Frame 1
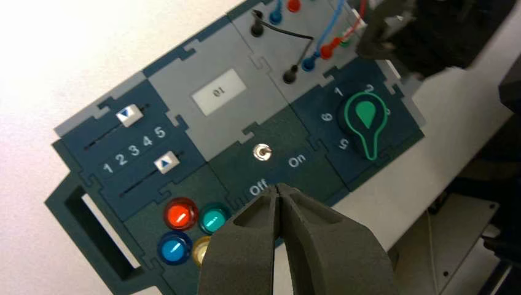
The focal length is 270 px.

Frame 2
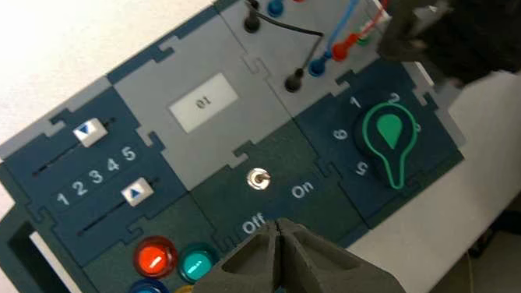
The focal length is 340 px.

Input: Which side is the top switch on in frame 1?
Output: left
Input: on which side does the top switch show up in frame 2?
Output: left
